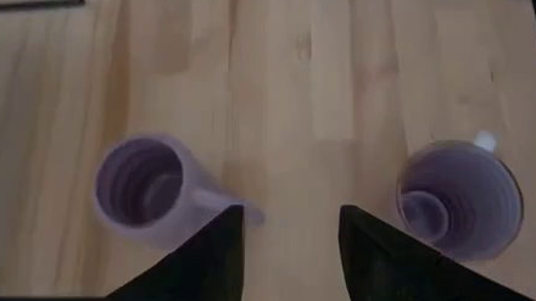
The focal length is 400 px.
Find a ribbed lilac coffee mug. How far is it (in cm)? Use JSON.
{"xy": [458, 190], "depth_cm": 34.1}
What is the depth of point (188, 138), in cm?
42.0
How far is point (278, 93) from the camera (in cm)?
42.7
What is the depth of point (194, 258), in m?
0.074
